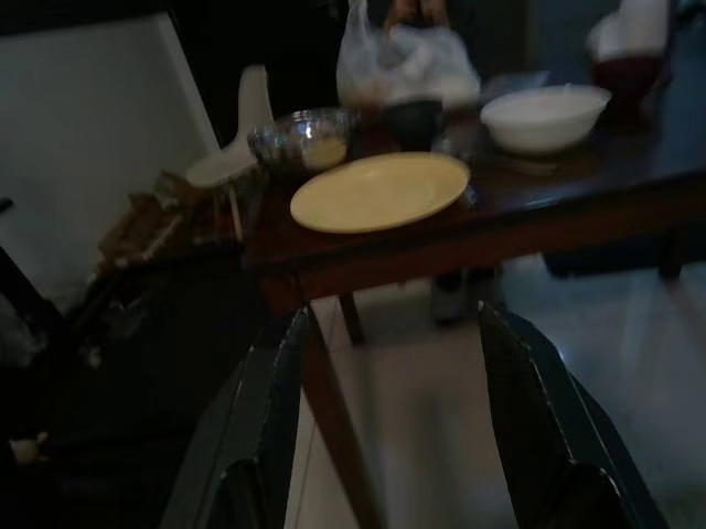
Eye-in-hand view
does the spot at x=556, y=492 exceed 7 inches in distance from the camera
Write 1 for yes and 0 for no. 0
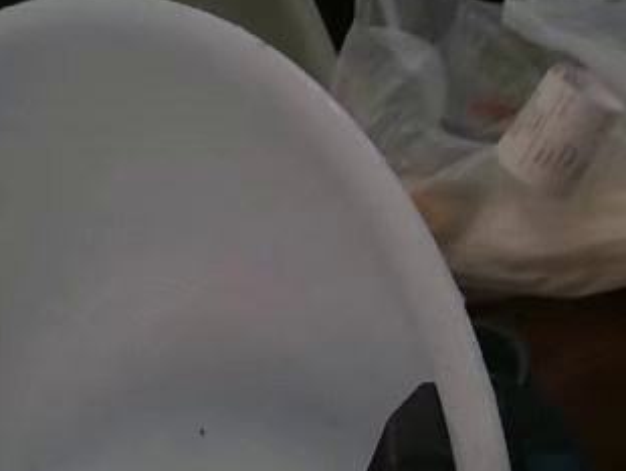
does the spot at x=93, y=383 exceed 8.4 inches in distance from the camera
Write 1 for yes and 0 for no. 0
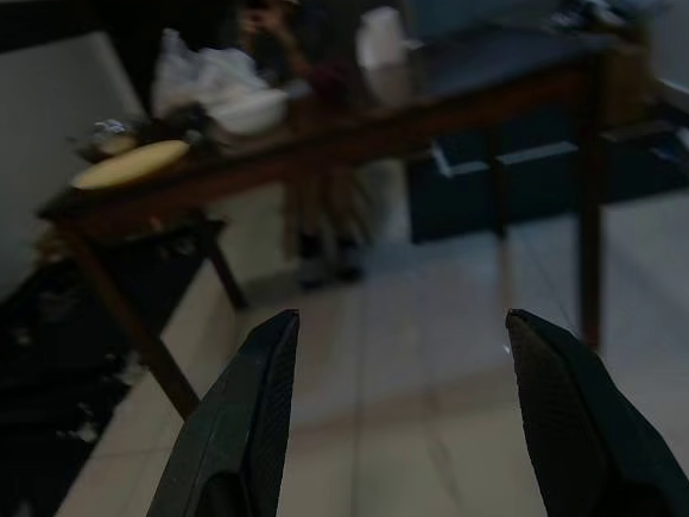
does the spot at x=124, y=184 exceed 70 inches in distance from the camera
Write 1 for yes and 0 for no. 0
